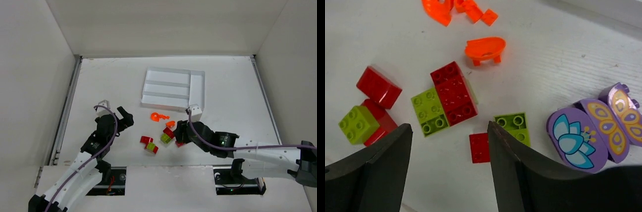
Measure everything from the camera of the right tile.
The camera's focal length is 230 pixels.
> You're trying to reach the loose red block near [378, 85]. Move left or right? Tell me briefly.
Hmm, left.
> how much do we shift the wrist sideways to center the fingers on the lime cube near [357, 124]
Measure in m. Tell me briefly.
Approximately 0.10 m left.
> How far is the orange dome near [485, 48] laterally from where the fingertips are? Measure in m. Tell me briefly.
Roughly 0.04 m right.
> fingertips to the lime cube near [357, 124], forward component along the gripper's pointing direction only? Measure in m. Tell me briefly.
About 0.06 m along the axis.
